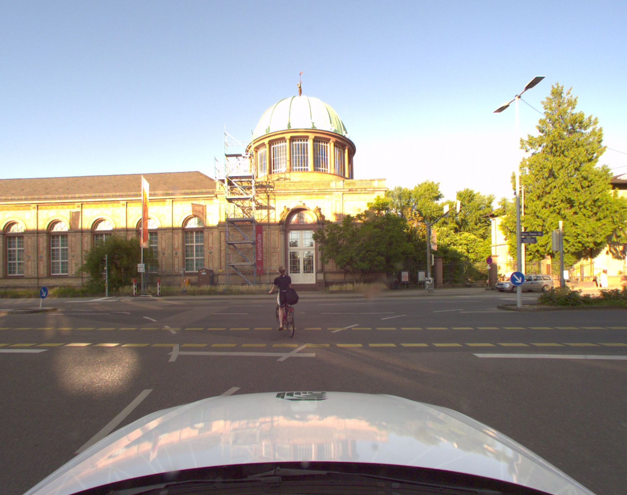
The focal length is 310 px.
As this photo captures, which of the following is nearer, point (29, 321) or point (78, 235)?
point (29, 321)

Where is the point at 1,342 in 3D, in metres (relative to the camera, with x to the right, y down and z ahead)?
(-7.80, 2.33, 7.05)

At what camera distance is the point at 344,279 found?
2951 centimetres

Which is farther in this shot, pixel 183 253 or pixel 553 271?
pixel 553 271

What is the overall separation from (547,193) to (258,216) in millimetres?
31678

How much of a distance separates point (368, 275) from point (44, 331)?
23.3 meters

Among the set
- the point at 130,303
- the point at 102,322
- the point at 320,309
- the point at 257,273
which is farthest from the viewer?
the point at 257,273

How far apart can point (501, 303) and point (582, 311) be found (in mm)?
3693

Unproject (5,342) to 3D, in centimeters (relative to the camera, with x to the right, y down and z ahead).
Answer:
(-775, 233, 710)

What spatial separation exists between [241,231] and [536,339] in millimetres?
24795

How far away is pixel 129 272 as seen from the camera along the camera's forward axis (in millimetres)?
26502

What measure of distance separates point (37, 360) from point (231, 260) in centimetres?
2430

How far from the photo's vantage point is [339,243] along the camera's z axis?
98.3ft

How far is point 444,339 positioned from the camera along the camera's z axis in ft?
23.4

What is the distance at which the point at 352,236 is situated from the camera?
2627 centimetres

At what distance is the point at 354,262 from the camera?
25.4m

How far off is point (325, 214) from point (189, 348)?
24758 mm

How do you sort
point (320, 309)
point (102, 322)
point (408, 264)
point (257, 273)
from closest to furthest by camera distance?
point (102, 322) < point (320, 309) < point (257, 273) < point (408, 264)

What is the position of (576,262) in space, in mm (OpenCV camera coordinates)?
(28382, 1789, 34880)

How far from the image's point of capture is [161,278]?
30.0 m

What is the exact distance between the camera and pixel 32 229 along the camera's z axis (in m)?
30.9

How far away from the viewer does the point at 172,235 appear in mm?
30660

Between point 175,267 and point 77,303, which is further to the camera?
point 175,267
